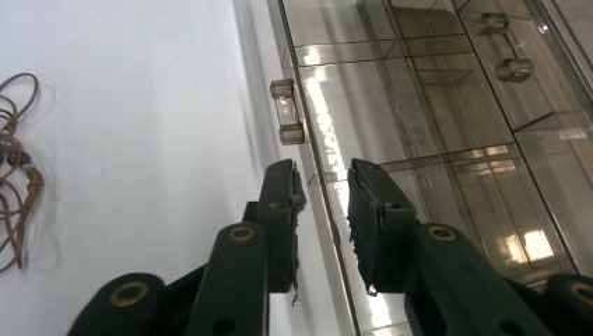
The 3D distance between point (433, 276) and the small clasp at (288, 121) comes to 4.0 inches.
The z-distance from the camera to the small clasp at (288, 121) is 5.9 inches.
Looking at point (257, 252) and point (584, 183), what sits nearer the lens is point (257, 252).
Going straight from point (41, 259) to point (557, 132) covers 9.2 inches.
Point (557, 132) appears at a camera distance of 4.9 inches.
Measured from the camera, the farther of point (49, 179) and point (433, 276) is point (49, 179).
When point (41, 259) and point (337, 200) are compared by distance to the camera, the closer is point (41, 259).
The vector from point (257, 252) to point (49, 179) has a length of 5.7 inches.
